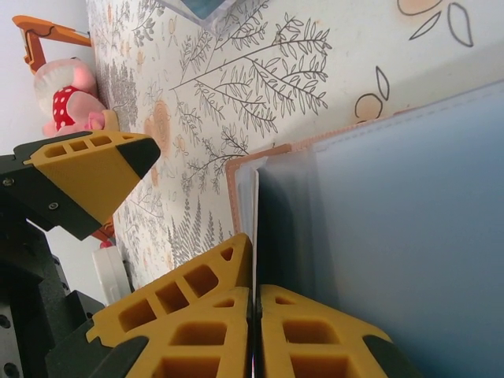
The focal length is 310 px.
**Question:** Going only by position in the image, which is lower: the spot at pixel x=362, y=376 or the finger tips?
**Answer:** the spot at pixel x=362, y=376

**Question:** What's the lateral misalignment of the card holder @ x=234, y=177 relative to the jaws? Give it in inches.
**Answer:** left: 0.4 inches

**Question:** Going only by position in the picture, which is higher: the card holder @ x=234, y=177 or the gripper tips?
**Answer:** the card holder @ x=234, y=177

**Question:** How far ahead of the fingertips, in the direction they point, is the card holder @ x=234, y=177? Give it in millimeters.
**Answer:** roughly 76 millimeters

